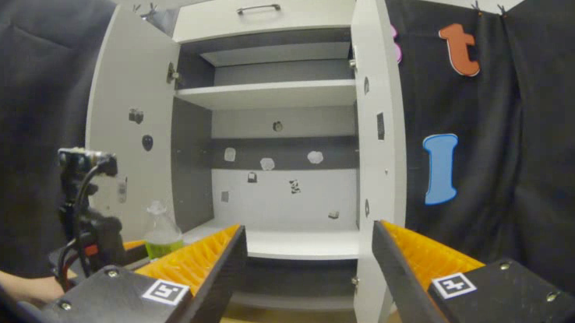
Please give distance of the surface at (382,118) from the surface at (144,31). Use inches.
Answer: The distance is about 20.3 in.
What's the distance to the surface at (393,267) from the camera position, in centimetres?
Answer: Looks like 10.9 cm.
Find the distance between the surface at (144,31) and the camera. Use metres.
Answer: Somewhere near 0.406 m.
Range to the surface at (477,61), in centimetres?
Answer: Looks like 76.4 cm.
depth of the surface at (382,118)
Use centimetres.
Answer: About 31.3 cm from the camera.
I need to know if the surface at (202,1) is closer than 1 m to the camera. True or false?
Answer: true
